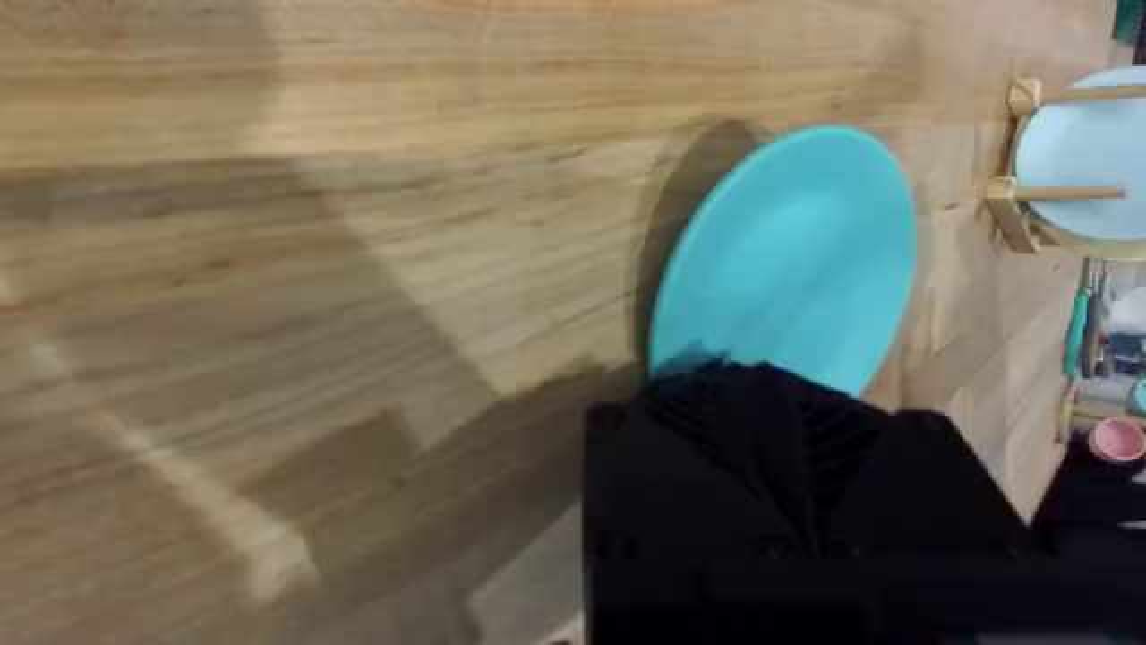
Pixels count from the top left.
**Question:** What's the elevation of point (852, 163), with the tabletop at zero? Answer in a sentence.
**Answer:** Its height is 2.9 cm.

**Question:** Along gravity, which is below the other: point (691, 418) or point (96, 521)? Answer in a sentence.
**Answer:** Point (96, 521) is lower.

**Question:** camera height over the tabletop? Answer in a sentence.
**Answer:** It's 11.6 cm up.

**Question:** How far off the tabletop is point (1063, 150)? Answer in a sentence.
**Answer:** Its height is 3.4 cm.

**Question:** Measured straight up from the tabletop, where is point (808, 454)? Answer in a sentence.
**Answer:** Its height is 6.7 cm.

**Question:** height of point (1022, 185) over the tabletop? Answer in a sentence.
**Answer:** It's 1.7 cm up.

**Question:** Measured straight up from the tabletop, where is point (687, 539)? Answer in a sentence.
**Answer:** Its height is 6.4 cm.

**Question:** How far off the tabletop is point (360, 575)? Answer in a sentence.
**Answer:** Its height is 0.0 cm.

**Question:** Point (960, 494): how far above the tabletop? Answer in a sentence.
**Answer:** It's 9.1 cm up.

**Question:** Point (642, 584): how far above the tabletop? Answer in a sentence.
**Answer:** Its height is 6.5 cm.

